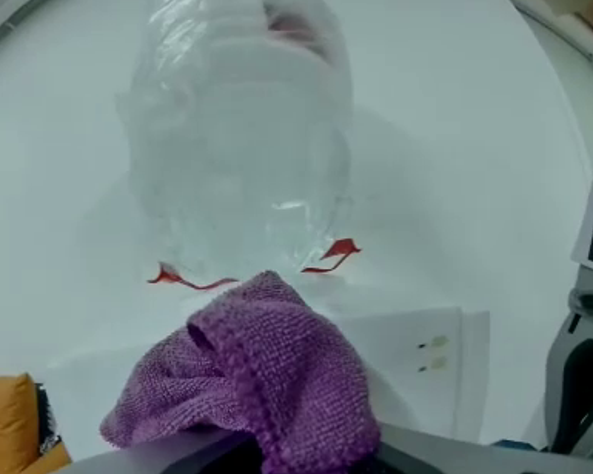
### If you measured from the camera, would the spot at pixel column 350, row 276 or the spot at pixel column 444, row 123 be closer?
The spot at pixel column 350, row 276.

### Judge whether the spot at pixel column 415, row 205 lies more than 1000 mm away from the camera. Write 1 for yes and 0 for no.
0

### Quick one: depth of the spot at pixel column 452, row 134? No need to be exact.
Roughly 542 mm.

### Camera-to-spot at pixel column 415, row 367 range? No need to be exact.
Roughly 411 mm.

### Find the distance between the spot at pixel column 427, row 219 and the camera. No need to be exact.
Roughly 497 mm.

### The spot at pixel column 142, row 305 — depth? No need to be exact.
Roughly 452 mm.

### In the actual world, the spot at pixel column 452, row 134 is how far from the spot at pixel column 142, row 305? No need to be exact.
Roughly 857 mm.

